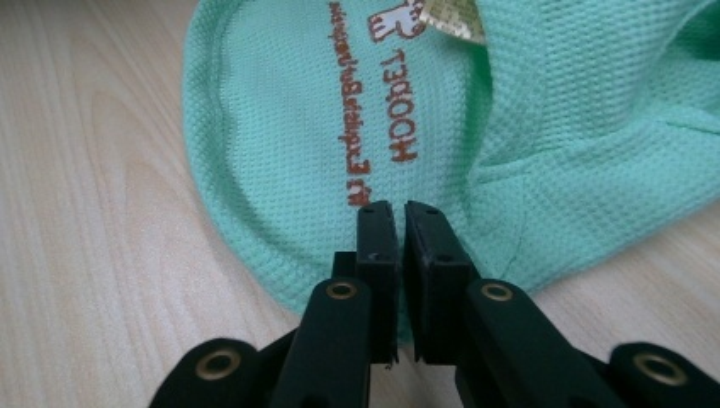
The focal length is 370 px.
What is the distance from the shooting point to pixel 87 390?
104mm

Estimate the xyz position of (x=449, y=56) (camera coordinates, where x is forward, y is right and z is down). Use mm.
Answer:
(120, 29, -48)

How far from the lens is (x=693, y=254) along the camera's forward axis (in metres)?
0.11

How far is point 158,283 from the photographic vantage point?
0.12m

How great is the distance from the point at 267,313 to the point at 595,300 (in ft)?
0.30

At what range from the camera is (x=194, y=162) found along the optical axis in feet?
0.38

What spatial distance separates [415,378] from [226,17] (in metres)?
0.16

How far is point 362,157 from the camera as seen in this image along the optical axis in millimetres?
109

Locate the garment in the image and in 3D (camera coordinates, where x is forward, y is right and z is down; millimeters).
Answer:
(279, 128), at (121, -26, -25)

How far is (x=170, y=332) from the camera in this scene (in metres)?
0.11

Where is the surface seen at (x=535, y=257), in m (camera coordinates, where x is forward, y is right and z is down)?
(0.089, 0.043, 0.013)

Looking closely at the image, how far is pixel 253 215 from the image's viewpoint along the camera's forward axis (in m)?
0.10

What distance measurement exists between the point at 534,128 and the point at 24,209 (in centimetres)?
17.3

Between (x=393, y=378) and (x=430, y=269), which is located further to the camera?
(x=393, y=378)

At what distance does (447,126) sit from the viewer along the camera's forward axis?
10.8cm

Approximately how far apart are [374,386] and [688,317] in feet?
0.29

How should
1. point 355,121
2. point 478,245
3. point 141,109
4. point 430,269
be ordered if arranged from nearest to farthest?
1. point 430,269
2. point 478,245
3. point 355,121
4. point 141,109

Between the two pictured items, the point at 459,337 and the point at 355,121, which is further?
the point at 355,121
